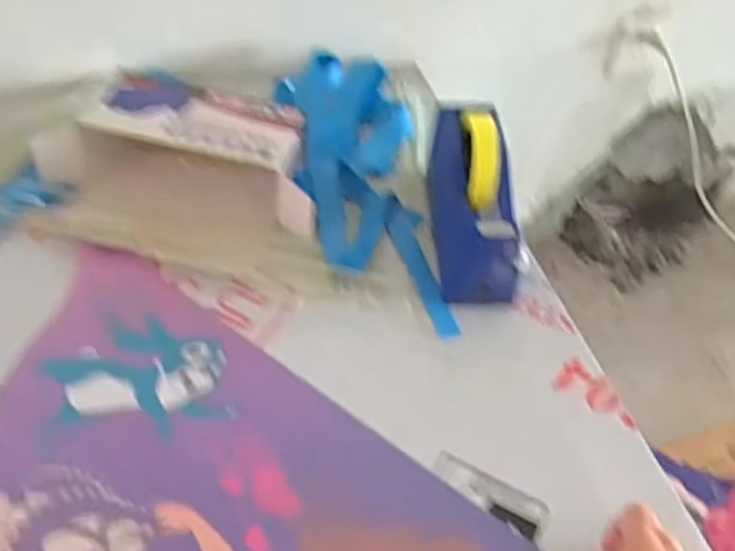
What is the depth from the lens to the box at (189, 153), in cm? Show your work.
Opposite edges: (34, 153), (312, 203)
Real size across the view ≈ 29.4 cm
Size in pixels = sqrt((312 - 34)^2 + (203 - 153)^2) = 282 px
Focal length ≈ 790 px
Distance from the camera = focal length * real size / size in pixels = 790 * 29.4 / 282 = 82.4 cm
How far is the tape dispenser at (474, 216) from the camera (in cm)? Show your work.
Opposite edges: (455, 106), (486, 303)
Real size across the view ≈ 19.9 cm
Size in pixels = sqrt((486 - 455)^2 + (303 - 106)^2) = 199 px
Distance from the camera = focal length * real size / size in pixels = 790 * 19.9 / 199 = 79.0 cm
